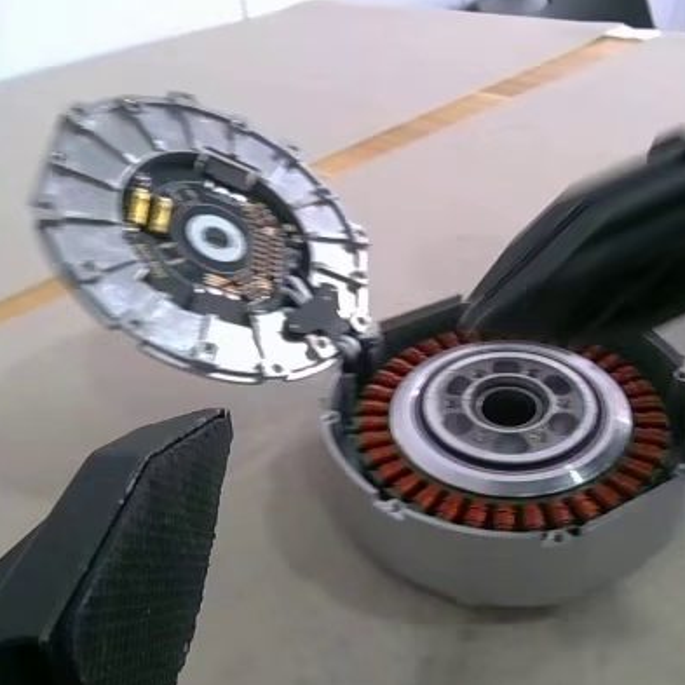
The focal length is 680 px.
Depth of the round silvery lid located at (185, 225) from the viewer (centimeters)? 18.3 centimeters.
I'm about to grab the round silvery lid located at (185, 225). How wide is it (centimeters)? 8.9 centimeters.
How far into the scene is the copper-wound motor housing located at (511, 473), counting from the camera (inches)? 6.0 inches.
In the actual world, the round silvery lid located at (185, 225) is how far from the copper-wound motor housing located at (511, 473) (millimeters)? 108 millimeters.
